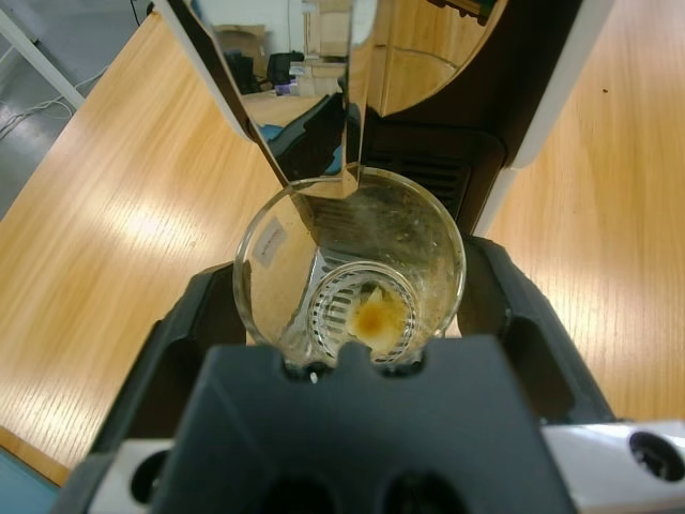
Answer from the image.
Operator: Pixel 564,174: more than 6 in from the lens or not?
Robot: Yes
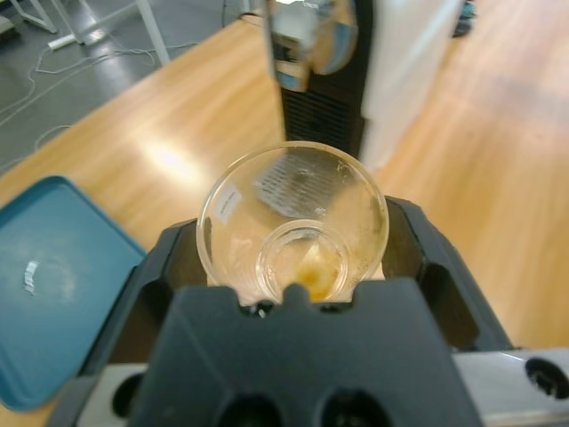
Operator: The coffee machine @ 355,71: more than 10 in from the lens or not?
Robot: No
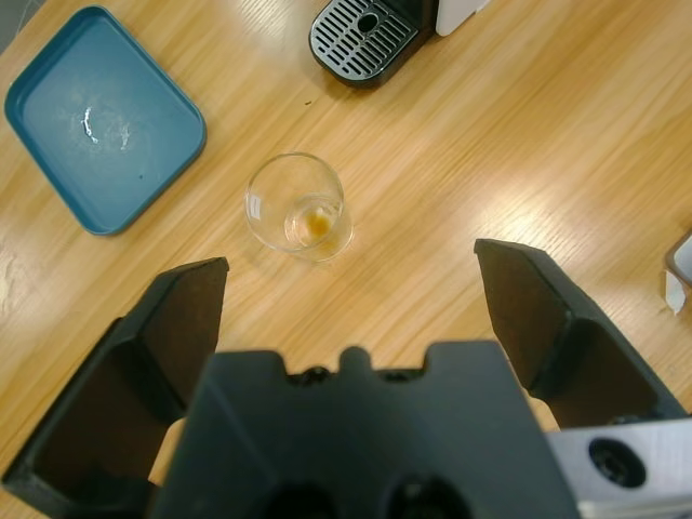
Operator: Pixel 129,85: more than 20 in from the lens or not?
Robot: No
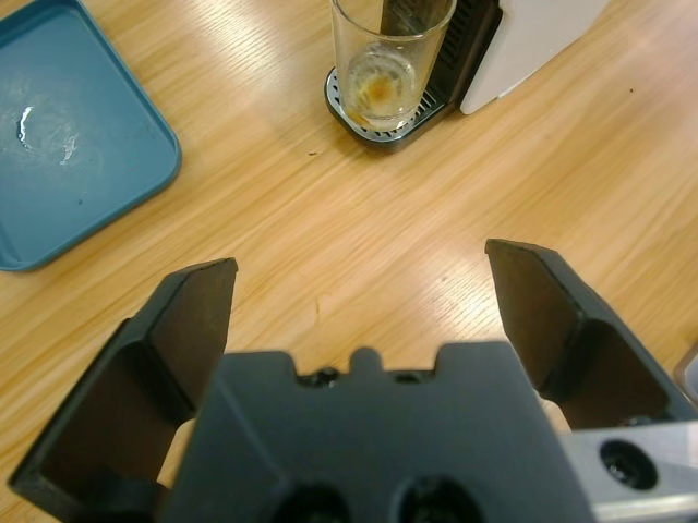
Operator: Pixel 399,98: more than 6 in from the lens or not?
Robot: Yes
